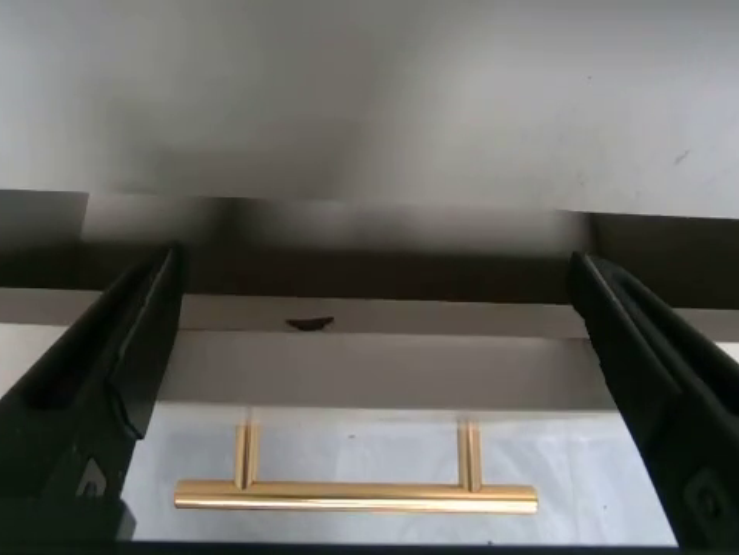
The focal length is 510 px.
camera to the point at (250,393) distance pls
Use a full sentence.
The point at (250,393) appears at a camera distance of 12.2 centimeters.

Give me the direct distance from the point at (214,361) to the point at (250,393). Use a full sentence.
In the real scene, the point at (214,361) and the point at (250,393) are separated by 1.2 centimeters, point to point.

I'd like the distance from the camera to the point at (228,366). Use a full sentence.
The camera sees the point at (228,366) at a depth of 12.4 centimeters.

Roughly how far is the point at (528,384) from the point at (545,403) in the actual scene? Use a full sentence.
The distance of the point at (528,384) from the point at (545,403) is about 0.6 centimeters.

